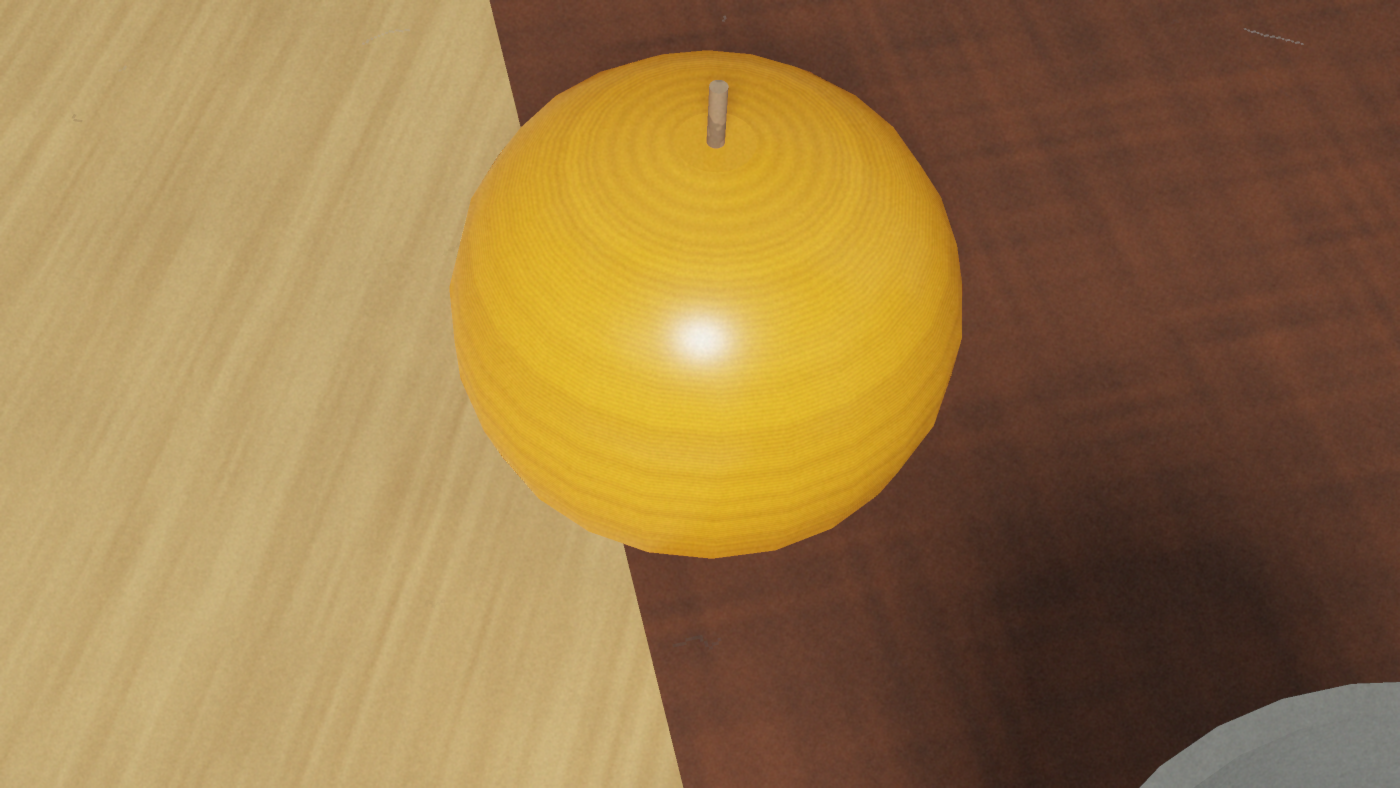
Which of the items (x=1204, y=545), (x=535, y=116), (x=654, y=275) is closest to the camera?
(x=654, y=275)

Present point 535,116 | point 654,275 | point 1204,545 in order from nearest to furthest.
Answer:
1. point 654,275
2. point 535,116
3. point 1204,545

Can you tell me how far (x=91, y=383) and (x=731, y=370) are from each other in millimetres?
130

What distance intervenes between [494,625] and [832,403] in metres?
0.073

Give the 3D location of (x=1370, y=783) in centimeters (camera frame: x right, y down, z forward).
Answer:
(6.3, 3.7, 15.0)

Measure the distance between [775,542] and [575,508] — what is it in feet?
0.097

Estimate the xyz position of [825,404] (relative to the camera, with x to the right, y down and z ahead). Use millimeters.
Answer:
(17, 1, 212)

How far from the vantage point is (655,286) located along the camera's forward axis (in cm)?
20.7

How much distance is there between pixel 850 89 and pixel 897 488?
0.311ft

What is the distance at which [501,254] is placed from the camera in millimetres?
218

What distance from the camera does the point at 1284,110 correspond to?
323 millimetres

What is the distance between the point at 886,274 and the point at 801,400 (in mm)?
21

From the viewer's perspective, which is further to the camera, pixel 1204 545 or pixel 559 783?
pixel 1204 545

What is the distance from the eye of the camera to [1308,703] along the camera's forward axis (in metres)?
0.141

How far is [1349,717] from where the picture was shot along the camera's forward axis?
14.0 centimetres

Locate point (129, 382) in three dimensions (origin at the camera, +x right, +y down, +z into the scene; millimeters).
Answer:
(-99, -2, 276)

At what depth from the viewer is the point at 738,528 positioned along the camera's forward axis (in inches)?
8.81

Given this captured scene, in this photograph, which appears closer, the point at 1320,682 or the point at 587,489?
the point at 587,489

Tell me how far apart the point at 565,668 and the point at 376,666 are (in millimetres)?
29

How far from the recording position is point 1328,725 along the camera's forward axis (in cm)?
14.0

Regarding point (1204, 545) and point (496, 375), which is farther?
point (1204, 545)

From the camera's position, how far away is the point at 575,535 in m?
0.262

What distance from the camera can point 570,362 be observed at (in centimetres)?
21.1
